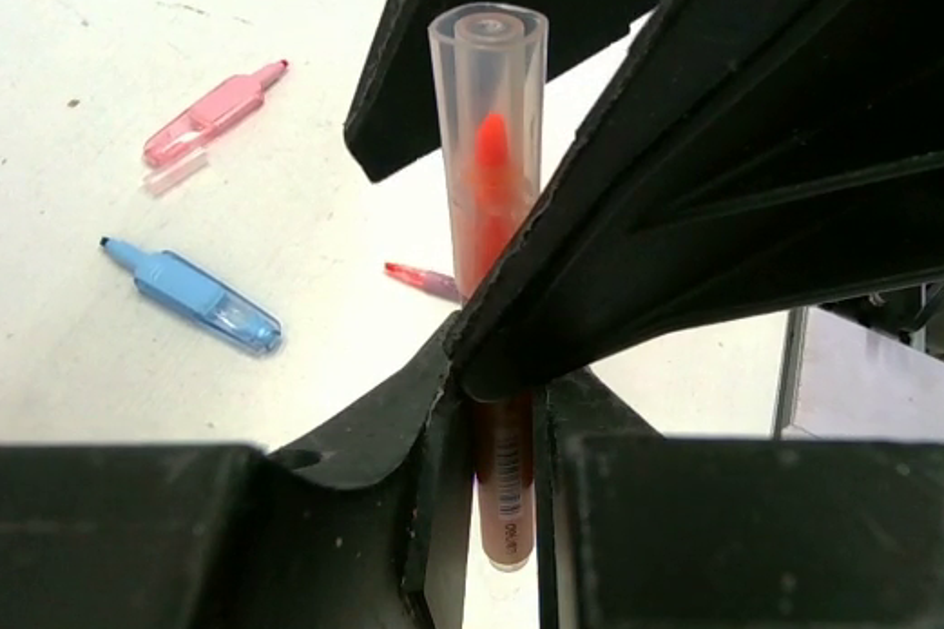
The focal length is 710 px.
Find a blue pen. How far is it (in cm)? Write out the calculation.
Position in the image: (167, 276)
Endpoints: (102, 239), (278, 345)
Span in pixels = sqrt((278 - 102)^2 + (345 - 239)^2) = 205 px
Real span ≈ 11.7 cm
Distance = focal length * real span / span in pixels = 710 * 11.7 / 205 = 40.5 cm
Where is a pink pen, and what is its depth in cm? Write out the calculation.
Position in the image: (240, 95)
Endpoints: (147, 160), (287, 62)
Span in pixels = sqrt((287 - 147)^2 + (160 - 62)^2) = 171 px
Real span ≈ 11.4 cm
Distance = focal length * real span / span in pixels = 710 * 11.4 / 171 = 47.3 cm
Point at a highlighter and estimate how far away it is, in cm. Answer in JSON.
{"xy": [488, 46], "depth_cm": 8.4}
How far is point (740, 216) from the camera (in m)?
0.093
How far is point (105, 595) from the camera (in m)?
0.030
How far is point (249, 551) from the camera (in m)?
0.040
